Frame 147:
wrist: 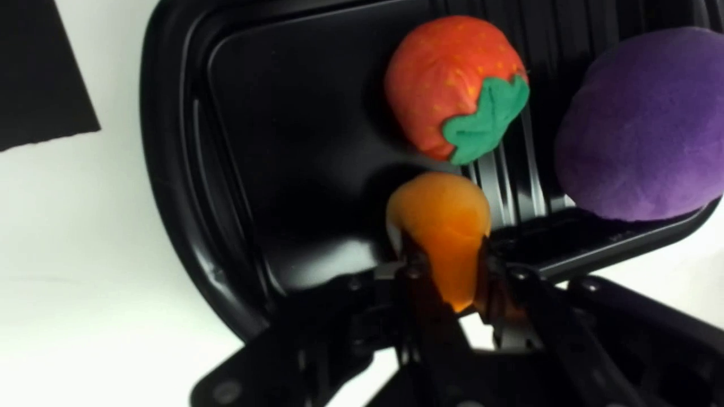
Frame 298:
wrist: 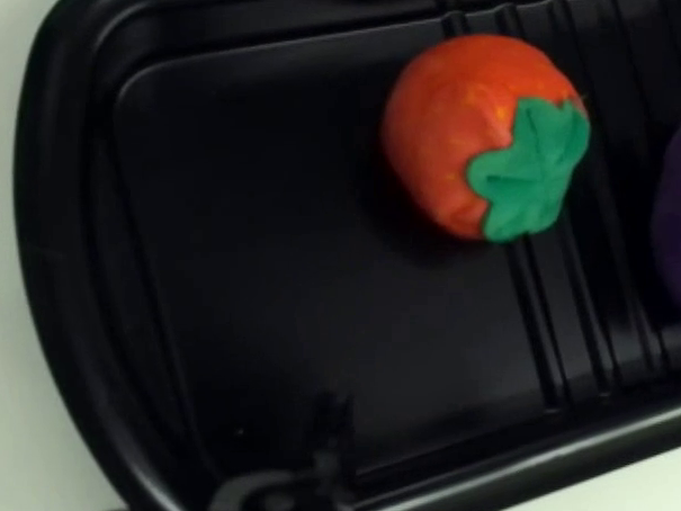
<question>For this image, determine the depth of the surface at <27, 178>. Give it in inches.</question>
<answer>Around 7.8in.</answer>
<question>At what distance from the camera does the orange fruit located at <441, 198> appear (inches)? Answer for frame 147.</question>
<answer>Around 6.1in.</answer>
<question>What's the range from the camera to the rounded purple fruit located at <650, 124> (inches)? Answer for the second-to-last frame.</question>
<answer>Around 5.9in.</answer>
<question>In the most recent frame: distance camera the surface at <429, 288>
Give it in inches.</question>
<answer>Around 9.4in.</answer>
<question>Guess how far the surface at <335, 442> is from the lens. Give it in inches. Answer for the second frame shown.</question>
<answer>Around 5.2in.</answer>
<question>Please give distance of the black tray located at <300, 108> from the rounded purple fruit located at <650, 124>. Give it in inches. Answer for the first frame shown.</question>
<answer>Around 5.3in.</answer>
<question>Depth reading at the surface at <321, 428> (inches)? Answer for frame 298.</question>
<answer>Around 5.5in.</answer>
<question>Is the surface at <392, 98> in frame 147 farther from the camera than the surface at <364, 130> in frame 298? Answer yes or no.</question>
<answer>No.</answer>
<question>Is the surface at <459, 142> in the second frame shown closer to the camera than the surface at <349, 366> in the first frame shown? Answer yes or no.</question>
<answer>No.</answer>
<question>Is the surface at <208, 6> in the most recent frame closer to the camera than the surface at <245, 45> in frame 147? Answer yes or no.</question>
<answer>No.</answer>
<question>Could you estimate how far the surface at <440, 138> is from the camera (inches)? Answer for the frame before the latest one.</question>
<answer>Around 5.9in.</answer>
